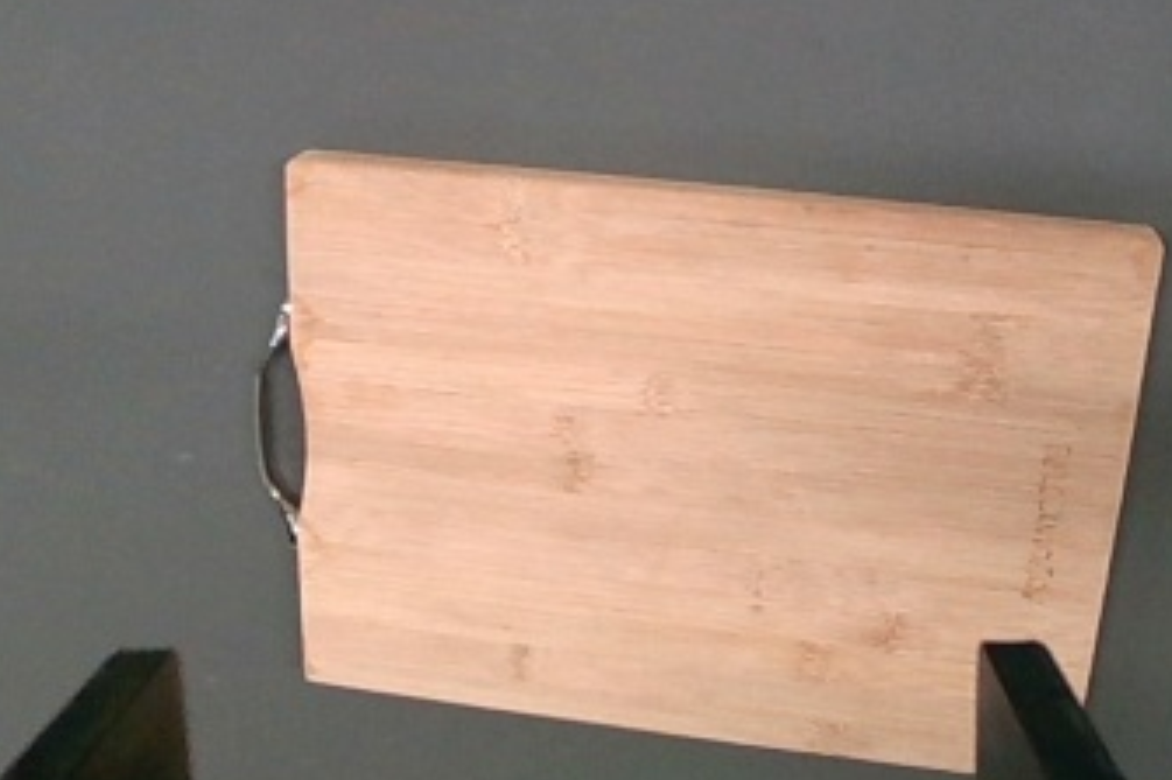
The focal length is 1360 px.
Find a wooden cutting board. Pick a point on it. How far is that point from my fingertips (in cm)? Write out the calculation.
Where the fingertips would meet: pixel (586, 733), depth ≈ 16.4 cm
Wooden cutting board: pixel (680, 459), depth ≈ 53.7 cm
Forward = object depth − fingertip depth = 53.7 − 16.4 = 37.3 cm
Right of the fingertips ≈ 1.4 cm
Down from the fingertips ≈ 3.2 cm
Distance = √(forward² + right² + down²) = √(37.3² + 1.4² + 3.2²) = 37.5 cm
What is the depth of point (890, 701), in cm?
55.5
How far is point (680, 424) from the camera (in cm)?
53.2
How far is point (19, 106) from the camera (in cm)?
54.7
